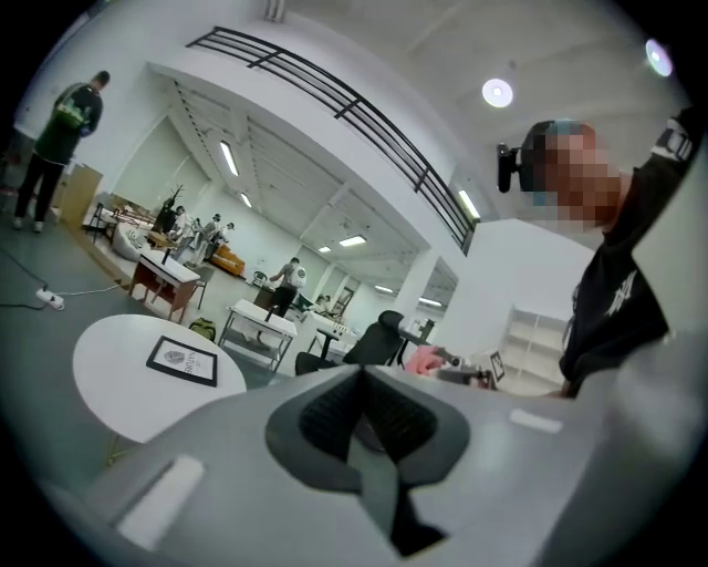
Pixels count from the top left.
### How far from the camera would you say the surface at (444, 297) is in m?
3.53 m.

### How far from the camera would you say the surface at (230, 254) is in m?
4.28 m.

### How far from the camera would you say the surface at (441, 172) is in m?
2.72 m.

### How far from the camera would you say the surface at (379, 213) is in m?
2.51 m.

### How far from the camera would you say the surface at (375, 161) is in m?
1.87 m.

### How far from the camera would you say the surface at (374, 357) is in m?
1.37 m.

